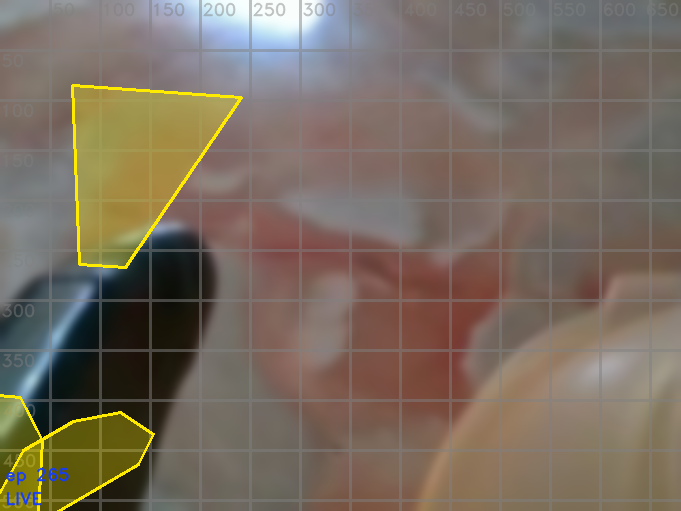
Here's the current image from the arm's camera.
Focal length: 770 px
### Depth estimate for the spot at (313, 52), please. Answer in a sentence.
I'd estimate 21.6 cm.

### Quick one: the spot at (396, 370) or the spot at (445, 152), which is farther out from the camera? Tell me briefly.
Looks like the spot at (445, 152).

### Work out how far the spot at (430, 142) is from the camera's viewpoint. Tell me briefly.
20.1 cm from the camera.

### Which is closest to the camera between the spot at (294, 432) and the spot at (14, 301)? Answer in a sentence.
The closer one is the spot at (14, 301).

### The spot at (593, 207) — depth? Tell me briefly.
Around 19.5 cm.

